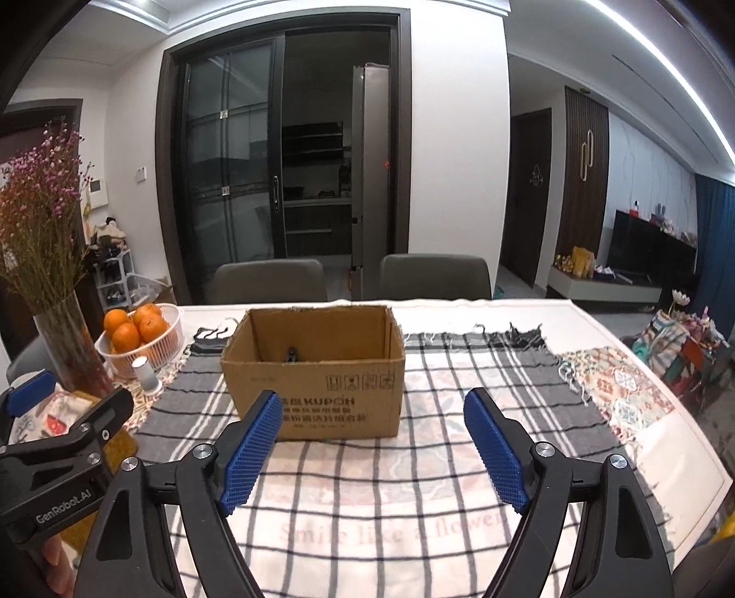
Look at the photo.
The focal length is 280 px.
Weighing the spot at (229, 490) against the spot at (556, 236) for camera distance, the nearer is the spot at (229, 490).
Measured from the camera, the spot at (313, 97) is 270 centimetres away.
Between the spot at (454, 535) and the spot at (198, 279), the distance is 203 centimetres.
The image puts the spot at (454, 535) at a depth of 25 centimetres.
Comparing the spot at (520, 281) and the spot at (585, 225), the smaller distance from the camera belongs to the spot at (585, 225).
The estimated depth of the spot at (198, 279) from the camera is 171 centimetres.
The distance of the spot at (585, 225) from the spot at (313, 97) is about 348 centimetres.
